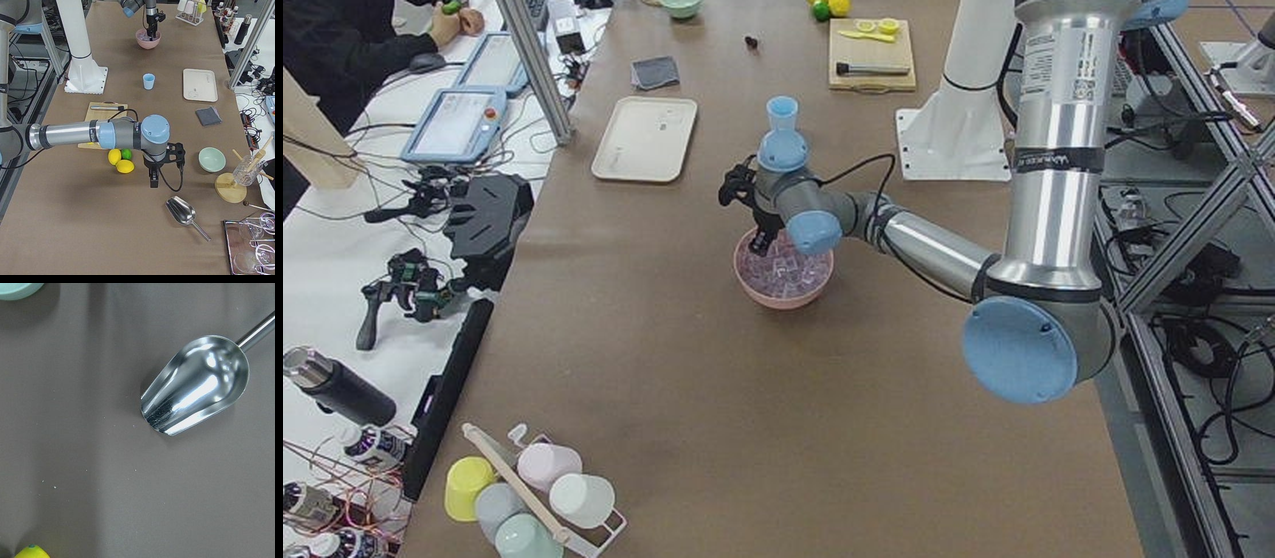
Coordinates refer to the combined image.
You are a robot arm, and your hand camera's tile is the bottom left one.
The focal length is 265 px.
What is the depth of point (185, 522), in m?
0.377
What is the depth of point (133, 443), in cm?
38.3
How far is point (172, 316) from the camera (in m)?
0.388
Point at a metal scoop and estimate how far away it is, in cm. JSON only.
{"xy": [194, 386], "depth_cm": 36.1}
